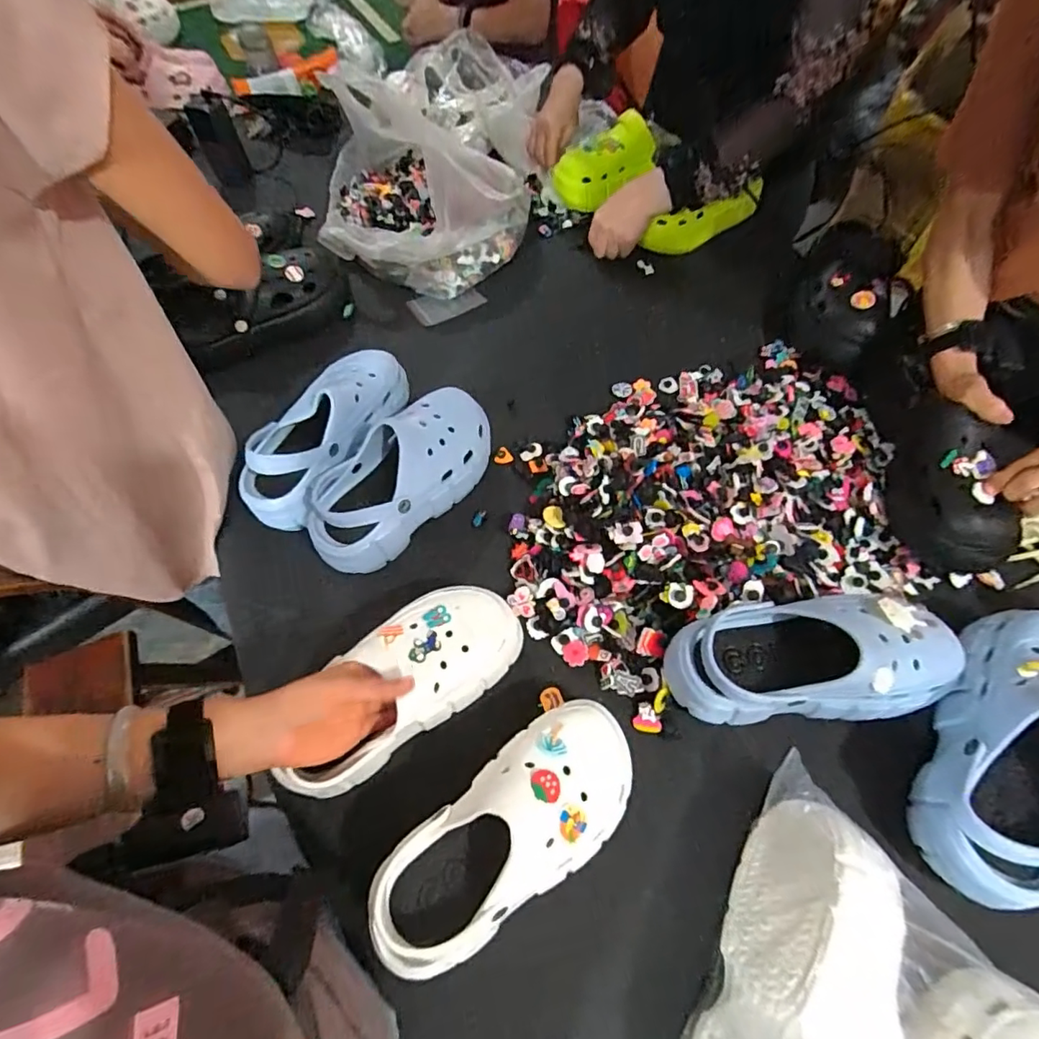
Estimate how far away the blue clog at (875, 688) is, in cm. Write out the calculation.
Endpoints: (663, 663), (964, 654)
Physical span ≈ 28.5 cm
Span in pixels = sqrt((964 - 663)^2 + (663 - 654)^2) = 301 px
Focal length ≈ 530 px
Depth = focal length * physical span / span in pixels = 530 * 28.5 / 301 = 50.2 cm
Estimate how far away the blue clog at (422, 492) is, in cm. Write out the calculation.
Endpoints: (316, 552), (481, 406)
Physical span ≈ 25.7 cm
Span in pixels = sqrt((481 - 316)^2 + (552 - 406)^2) = 220 px
Depth = focal length * physical span / span in pixels = 530 * 25.7 / 220 = 61.9 cm
